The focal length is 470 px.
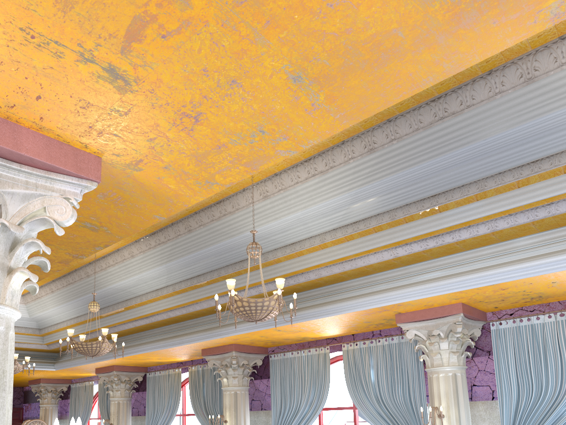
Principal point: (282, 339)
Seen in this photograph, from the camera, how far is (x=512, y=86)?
4494mm

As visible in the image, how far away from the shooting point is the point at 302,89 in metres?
2.19

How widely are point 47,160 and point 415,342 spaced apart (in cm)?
680

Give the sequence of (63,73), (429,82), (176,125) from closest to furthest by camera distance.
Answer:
1. (63,73)
2. (429,82)
3. (176,125)

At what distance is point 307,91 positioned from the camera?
221cm

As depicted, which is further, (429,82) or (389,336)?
(389,336)

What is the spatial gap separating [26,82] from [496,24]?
6.49ft

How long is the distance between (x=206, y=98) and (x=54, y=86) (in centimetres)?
67

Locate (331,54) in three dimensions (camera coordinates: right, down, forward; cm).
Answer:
(20, -119, 198)

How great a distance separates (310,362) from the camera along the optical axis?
9706 mm

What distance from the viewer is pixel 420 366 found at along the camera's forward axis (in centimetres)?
813

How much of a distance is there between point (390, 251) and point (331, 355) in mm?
3792

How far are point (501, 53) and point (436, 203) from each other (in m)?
1.62

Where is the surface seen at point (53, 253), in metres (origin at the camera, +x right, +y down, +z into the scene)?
(-2.03, -0.77, 4.19)

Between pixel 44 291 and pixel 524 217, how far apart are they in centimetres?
1018

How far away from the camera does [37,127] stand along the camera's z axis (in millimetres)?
2400

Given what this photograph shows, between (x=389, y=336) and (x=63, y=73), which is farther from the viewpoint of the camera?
(x=389, y=336)

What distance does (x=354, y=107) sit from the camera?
92.0 inches

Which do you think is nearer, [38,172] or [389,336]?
[38,172]

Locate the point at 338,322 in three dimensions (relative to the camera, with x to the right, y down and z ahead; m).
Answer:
(0.93, -0.29, 7.94)

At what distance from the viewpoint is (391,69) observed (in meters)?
2.08

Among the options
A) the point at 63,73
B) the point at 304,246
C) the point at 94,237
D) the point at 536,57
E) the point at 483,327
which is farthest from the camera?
the point at 483,327

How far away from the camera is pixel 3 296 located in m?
2.47
